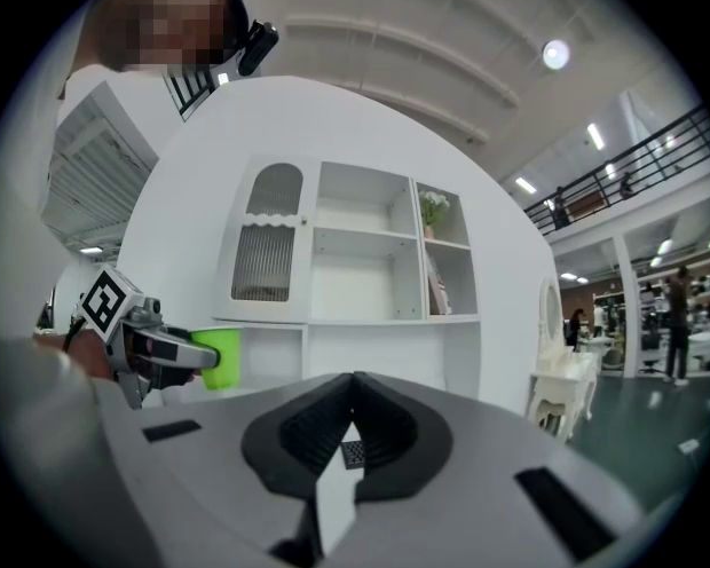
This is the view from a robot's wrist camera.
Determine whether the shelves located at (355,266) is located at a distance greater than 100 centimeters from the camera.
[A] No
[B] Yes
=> [A]
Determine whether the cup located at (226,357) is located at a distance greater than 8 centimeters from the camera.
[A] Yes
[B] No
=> [A]
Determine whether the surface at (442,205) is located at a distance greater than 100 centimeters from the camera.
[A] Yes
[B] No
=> [B]
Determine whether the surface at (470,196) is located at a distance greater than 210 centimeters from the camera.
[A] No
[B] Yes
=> [A]
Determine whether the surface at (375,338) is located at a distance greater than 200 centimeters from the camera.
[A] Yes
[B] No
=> [B]
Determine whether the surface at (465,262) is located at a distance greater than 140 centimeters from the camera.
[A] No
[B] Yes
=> [A]
